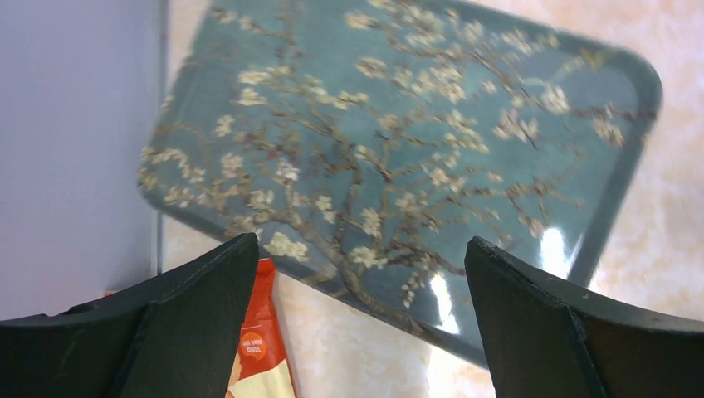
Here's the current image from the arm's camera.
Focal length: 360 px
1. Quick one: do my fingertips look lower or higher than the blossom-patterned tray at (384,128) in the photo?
lower
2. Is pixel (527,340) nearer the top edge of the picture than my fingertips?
no
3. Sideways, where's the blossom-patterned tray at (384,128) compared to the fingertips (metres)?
right by 0.026
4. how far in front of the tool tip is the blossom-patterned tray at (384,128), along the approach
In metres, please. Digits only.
0.199
